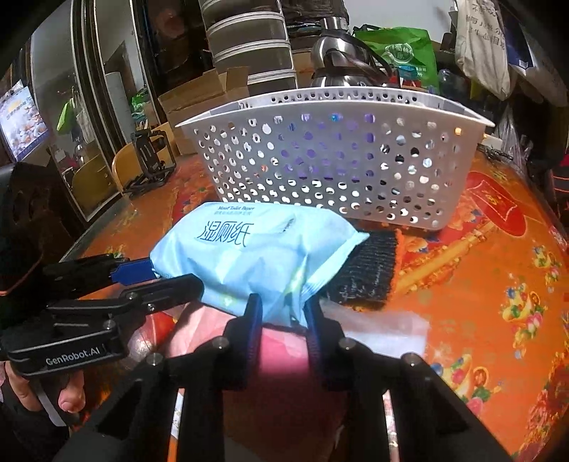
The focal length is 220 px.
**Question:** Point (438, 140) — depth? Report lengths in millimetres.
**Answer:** I'd estimate 112mm.

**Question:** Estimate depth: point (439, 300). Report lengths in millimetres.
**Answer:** Somewhere near 135mm.

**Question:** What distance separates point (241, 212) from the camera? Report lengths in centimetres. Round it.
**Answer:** 15cm, roughly.

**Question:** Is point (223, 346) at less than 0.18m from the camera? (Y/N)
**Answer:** Y

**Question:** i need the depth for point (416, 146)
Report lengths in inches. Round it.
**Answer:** 5in, roughly.

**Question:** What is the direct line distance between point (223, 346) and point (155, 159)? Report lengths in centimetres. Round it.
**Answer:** They're about 47cm apart.

